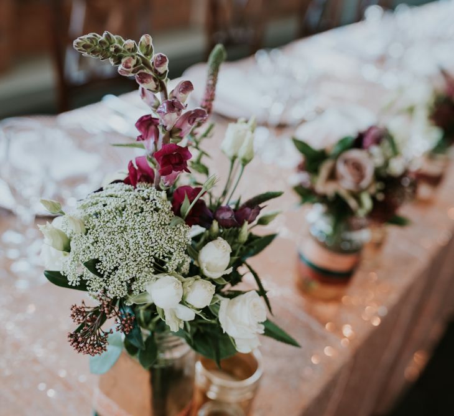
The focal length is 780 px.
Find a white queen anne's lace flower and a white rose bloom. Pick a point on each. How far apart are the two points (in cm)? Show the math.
White queen anne's lace flower: pixel (127, 239), depth ≈ 68.8 cm
White rose bloom: pixel (243, 319), depth ≈ 71.5 cm
Gap in the image plane ≈ 12.7 cm
Depth gap = 71.5 − 68.8 = 2.7 cm
Distance = √(gap in the image plane² + depth gap²) = √(12.7² + 2.7²) = 13.0 cm
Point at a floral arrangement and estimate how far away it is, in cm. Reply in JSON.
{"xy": [165, 228], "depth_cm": 69.9}
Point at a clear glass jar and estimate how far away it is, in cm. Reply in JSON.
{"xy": [330, 254], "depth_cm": 111.1}
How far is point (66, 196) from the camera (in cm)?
114.3
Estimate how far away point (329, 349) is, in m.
1.075
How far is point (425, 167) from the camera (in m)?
1.507
